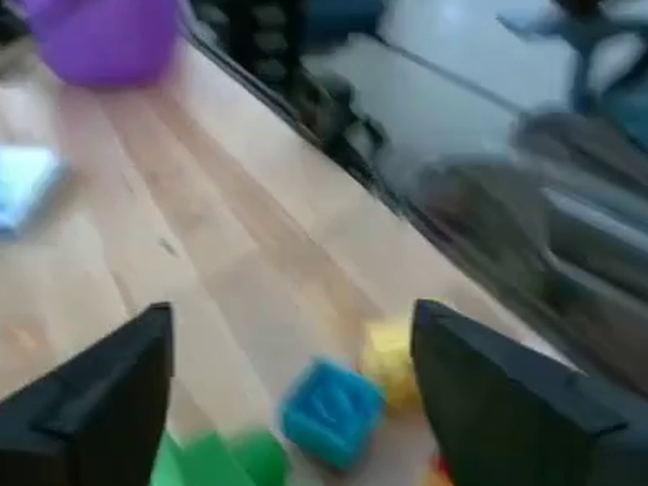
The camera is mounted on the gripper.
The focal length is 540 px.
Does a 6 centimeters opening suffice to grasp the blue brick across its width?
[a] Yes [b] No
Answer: a
